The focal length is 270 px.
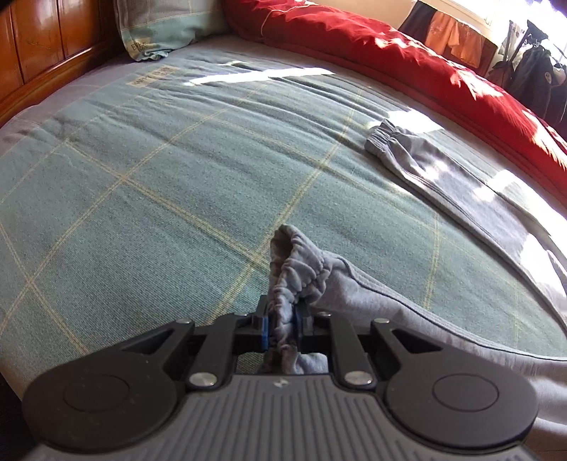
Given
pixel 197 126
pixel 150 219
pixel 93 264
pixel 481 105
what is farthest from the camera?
pixel 481 105

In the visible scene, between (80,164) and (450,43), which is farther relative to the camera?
(450,43)

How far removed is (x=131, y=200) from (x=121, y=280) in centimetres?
8.4

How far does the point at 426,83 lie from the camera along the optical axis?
1.737 feet

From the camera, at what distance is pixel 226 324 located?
9.4cm

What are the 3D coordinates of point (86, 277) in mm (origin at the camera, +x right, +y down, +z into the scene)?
(-159, 30, 172)

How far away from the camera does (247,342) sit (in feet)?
0.32

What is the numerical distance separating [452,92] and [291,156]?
1.884 feet

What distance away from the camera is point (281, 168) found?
280mm

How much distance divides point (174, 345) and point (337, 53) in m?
0.76

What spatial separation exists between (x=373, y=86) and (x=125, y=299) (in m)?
0.65

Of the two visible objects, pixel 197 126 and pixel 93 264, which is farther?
pixel 197 126

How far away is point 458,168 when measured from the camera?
383 millimetres

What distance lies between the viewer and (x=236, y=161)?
10.82 inches

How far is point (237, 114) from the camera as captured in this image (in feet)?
1.12

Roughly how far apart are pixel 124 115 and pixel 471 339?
0.51m

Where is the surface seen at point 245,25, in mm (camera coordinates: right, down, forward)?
(-109, -663, 611)

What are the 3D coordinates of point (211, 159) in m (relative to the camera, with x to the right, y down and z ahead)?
(-0.075, -0.087, 0.271)

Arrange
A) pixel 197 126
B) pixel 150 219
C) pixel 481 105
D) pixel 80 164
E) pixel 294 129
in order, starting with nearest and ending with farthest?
pixel 150 219 < pixel 80 164 < pixel 197 126 < pixel 294 129 < pixel 481 105

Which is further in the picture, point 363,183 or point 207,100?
point 207,100

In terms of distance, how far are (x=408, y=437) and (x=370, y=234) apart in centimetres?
22.4

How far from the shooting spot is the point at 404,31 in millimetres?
1108

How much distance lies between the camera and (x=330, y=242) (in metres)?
0.24
